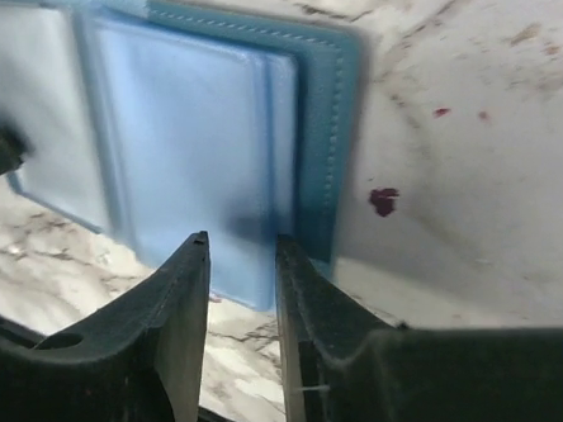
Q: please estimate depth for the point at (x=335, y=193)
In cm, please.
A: 13.7 cm
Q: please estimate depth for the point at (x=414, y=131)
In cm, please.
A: 11.9 cm
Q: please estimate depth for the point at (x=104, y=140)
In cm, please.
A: 16.6 cm
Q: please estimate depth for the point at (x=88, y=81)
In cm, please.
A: 15.3 cm
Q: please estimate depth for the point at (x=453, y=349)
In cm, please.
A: 3.4 cm
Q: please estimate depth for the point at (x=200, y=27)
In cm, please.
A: 12.6 cm
